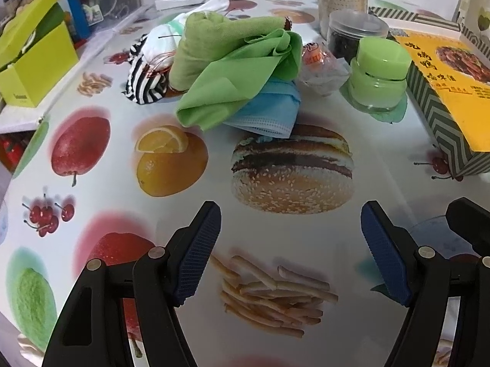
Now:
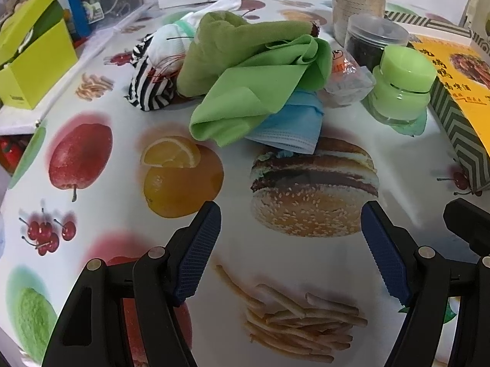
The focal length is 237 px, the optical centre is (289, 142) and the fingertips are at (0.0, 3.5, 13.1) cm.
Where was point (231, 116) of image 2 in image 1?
[211, 102]
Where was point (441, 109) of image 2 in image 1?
[422, 97]
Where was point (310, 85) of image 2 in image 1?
[286, 75]
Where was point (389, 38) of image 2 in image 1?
[368, 31]
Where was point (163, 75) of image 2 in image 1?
[156, 71]
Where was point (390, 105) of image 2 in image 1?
[367, 93]
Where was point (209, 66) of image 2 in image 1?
[197, 61]
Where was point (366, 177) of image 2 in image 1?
[341, 160]
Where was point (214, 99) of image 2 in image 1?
[197, 88]
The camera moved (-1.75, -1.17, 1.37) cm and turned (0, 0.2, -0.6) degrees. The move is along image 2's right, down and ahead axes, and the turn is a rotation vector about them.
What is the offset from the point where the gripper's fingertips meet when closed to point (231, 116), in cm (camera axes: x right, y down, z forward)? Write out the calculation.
Same point in image 1: (211, 102)
Lens distortion: too large to triangulate
Depth ≈ 13.8 cm
Right of the camera = (x − centre x) × depth ÷ focal length = (231 − 289) × 13.8 ÷ 237 = -3.4 cm
Down from the camera = (y − centre y) × depth ÷ focal length = (116 − 142) × 13.8 ÷ 237 = -1.5 cm
From the fingertips = (right, down, depth) − fingertips = (-3.4, -1.5, 13.8) − (0.0, 3.5, 13.1) = (-3.4, -5.0, 0.7) cm
Would the fingertips close on that exact spot? no
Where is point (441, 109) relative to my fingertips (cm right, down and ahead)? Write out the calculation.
Same point in image 1: (422, 97)
Lens distortion: too large to triangulate
Depth ≈ 20.8 cm
Right of the camera ≈ 15.9 cm
Down from the camera ≈ -3.5 cm
From the fingertips = (right, down, depth) − fingertips = (15.9, -3.5, 20.8) − (0.0, 3.5, 13.1) = (15.9, -7.0, 7.7) cm
Would the fingertips close on that exact spot? no
